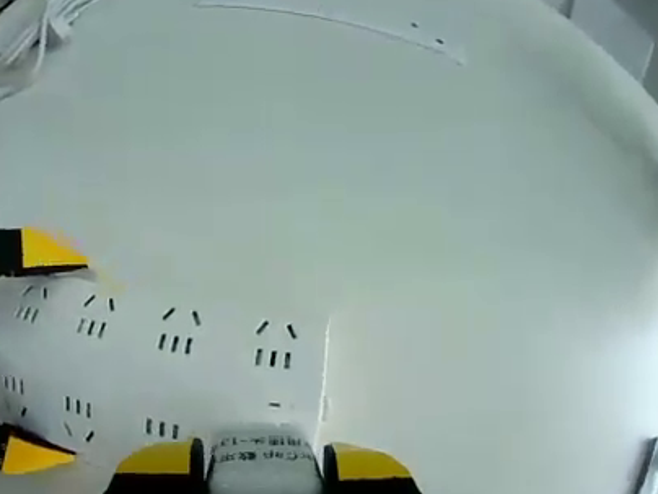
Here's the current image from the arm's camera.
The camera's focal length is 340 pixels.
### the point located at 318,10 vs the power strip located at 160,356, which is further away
The point located at 318,10.

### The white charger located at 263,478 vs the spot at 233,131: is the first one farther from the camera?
No.

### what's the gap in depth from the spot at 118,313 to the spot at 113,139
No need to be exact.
About 0.07 m.

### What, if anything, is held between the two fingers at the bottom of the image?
A pale object with printed text

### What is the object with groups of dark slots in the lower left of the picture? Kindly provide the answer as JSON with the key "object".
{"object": "white power strip"}

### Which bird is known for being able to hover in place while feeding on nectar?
The hummingbird

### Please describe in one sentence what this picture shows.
A gripper with yellow and black fingers holds a pale object bearing printed text above a white surface, on which a white item with several electrical sockets rests.

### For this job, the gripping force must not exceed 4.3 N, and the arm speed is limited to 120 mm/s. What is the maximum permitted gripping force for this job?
4.3 N

